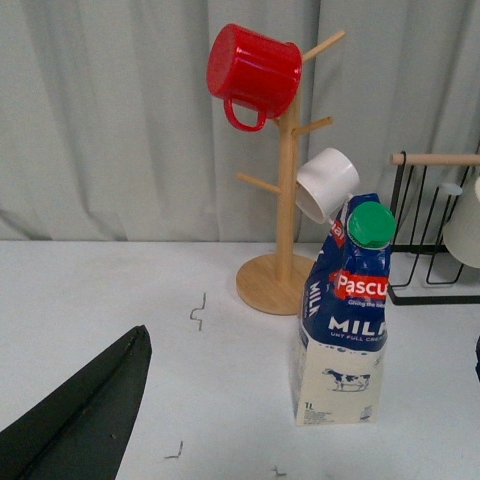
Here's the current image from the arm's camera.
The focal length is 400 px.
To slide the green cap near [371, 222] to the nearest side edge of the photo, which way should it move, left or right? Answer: Right
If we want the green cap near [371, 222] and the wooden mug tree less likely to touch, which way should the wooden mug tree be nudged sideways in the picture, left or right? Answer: Left
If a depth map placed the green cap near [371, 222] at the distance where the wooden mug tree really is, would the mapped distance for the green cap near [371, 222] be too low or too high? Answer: Too high
